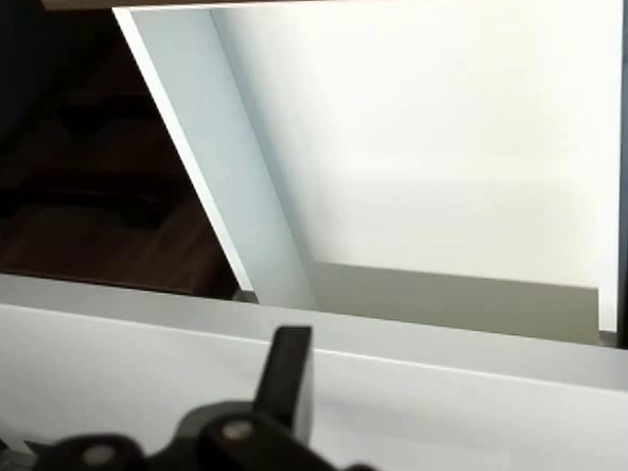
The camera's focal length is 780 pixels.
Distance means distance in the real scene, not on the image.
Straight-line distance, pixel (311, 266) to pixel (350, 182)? Roughly 12.8 cm
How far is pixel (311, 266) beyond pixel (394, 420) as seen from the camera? Roughly 12.4 cm
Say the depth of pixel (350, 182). Roughly 67.2 cm
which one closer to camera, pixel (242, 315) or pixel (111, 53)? Pixel (242, 315)
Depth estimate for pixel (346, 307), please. Roughly 79.2 cm
